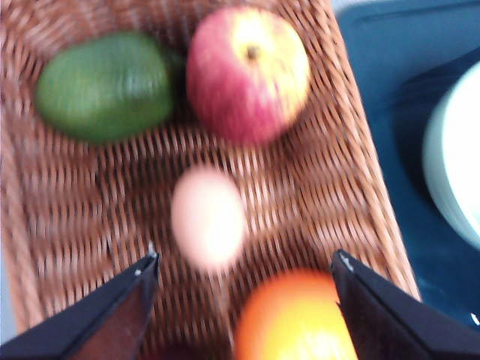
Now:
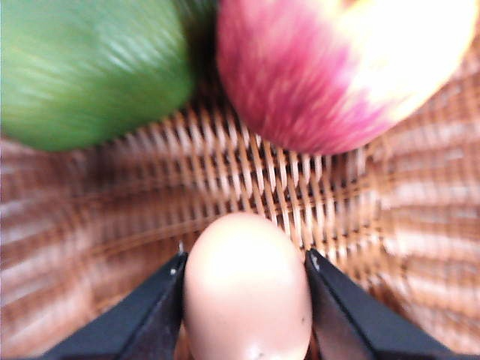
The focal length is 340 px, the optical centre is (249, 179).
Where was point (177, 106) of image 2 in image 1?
[164, 119]
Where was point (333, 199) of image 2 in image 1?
[266, 181]
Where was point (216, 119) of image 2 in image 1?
[187, 129]
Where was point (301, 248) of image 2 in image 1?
[246, 215]
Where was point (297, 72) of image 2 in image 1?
[225, 90]
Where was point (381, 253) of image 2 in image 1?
[299, 217]
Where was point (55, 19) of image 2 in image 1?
[101, 67]
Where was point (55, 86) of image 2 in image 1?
[97, 101]
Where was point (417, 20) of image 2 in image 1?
[280, 66]
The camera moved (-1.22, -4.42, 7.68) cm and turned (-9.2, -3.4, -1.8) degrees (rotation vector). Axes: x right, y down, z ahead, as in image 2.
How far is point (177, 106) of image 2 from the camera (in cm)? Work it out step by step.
Same point in image 1: (164, 119)
Lens distortion: small
Corrected for the turn = (164, 119) rotated by (9.2, 3.4, 1.8) degrees = (185, 59)
Disparity in y = 59 - 106 = -47 px
Pixels from centre = 59 - 179 = -120 px
Depth = (focal length * move down - pixels from centre * move ahead) / disparity = (340 * (-4.42) - (-120) * 7.68) / (-47) = (-1502.8 - (-921.6)) / (-47) = -581.2 / (-47) = 12.4 cm
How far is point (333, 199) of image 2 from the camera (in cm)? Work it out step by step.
Same point in image 1: (266, 181)
Lens distortion: small
Corrected for the turn = (266, 181) rotated by (9.2, 3.4, 1.8) degrees = (287, 127)
Disparity in y = 127 - 199 = -72 px
Pixels from centre = 127 - 179 = -52 px
Depth = (focal length * move down - pixels from centre * move ahead) / disparity = (340 * (-4.42) - (-52) * 7.68) / (-72) = (-1502.8 - (-399.36)) / (-72) = -1103.44 / (-72) = 15.3 cm
